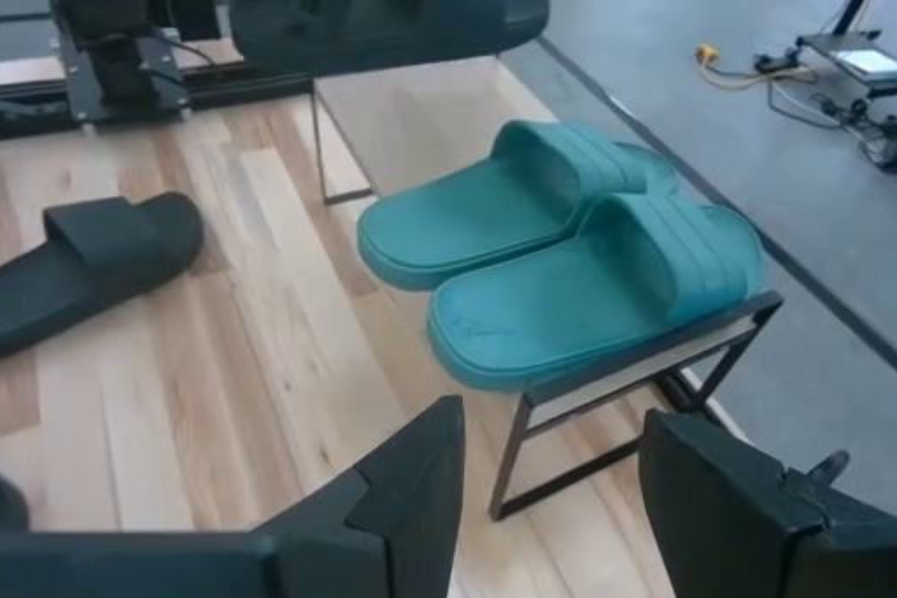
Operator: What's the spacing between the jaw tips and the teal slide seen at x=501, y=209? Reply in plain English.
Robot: Straight-line range from the fingertips to the teal slide seen at x=501, y=209: 31.9 cm.
